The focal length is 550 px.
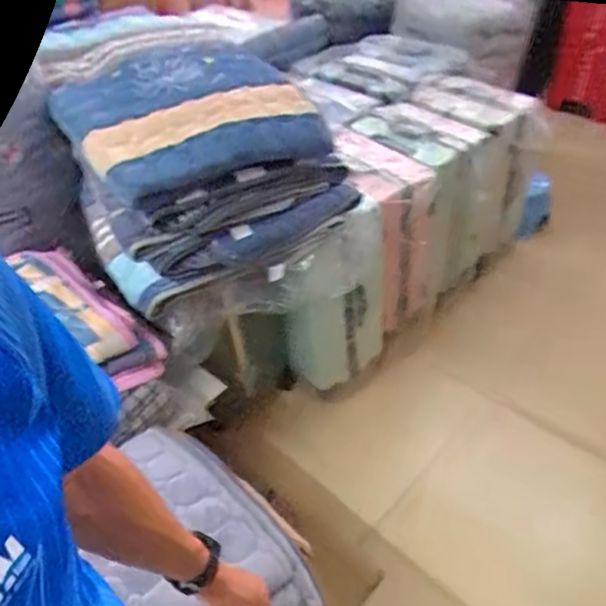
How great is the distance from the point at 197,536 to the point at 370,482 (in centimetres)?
146.4

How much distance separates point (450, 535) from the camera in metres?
1.85

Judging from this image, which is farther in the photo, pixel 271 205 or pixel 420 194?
pixel 420 194

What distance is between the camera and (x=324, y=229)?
1.42 m

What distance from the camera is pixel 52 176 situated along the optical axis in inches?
54.74

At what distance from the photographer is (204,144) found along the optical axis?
122.6 centimetres

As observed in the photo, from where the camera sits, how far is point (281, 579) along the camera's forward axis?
3.114 feet

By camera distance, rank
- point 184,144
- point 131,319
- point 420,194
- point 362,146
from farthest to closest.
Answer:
point 362,146 > point 420,194 > point 131,319 > point 184,144

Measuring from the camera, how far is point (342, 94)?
2406 millimetres

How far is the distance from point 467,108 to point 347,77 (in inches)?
23.38

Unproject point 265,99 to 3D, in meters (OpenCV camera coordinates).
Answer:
(-0.091, -0.500, 1.352)

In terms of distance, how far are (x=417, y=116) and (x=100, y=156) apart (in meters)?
1.27

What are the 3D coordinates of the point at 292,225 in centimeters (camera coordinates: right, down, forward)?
(-2.5, -18.4, 130.4)

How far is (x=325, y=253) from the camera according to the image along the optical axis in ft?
4.62

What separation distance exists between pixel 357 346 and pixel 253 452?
46.6 cm

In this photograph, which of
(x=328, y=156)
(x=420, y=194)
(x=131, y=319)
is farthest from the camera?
(x=420, y=194)

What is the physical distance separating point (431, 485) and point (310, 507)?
2.138ft

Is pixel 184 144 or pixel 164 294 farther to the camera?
pixel 164 294

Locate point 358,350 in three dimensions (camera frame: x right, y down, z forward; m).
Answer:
(0.180, 0.152, 1.779)

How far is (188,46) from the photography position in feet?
5.04

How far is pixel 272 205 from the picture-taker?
4.202 ft

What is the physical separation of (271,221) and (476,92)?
4.264ft

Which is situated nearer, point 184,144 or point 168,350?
point 184,144
